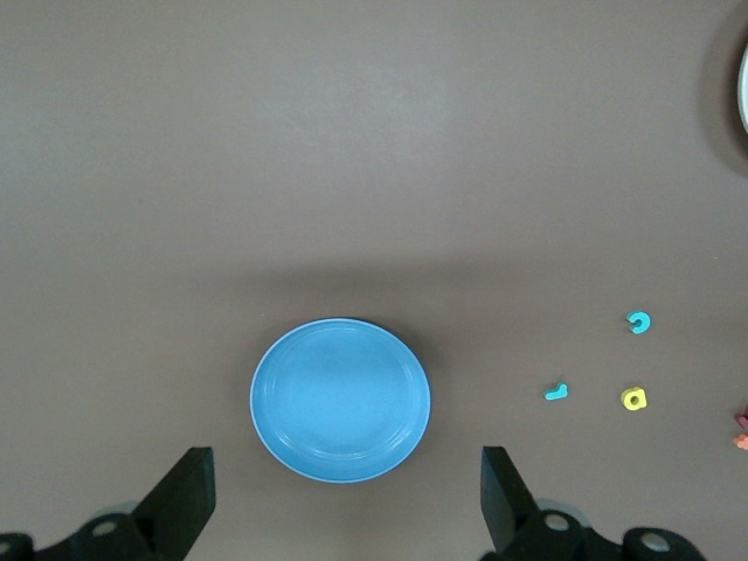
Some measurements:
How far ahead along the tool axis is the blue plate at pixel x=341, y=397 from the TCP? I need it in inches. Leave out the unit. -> 13.5
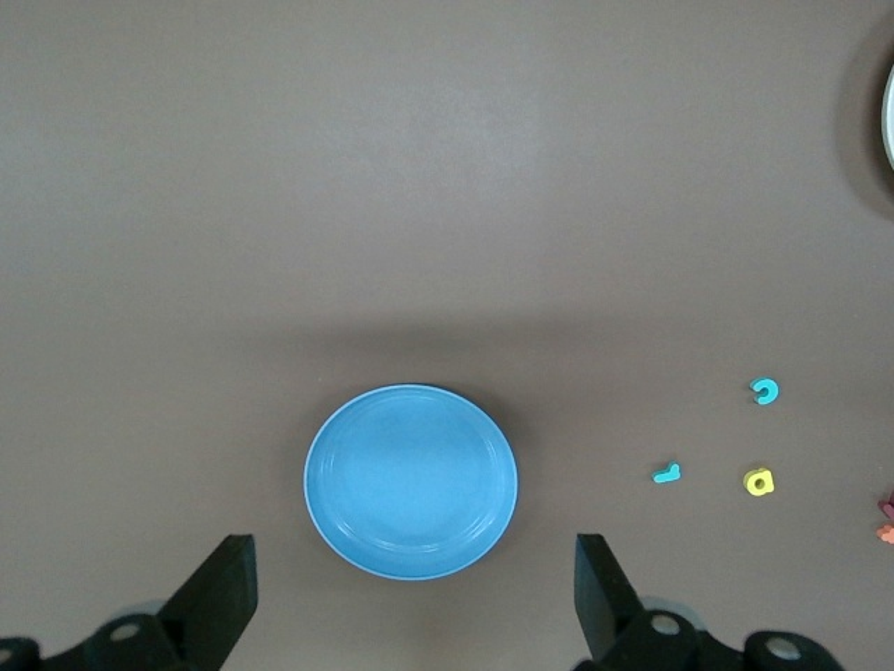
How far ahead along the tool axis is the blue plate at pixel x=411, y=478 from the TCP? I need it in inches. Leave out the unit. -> 13.7
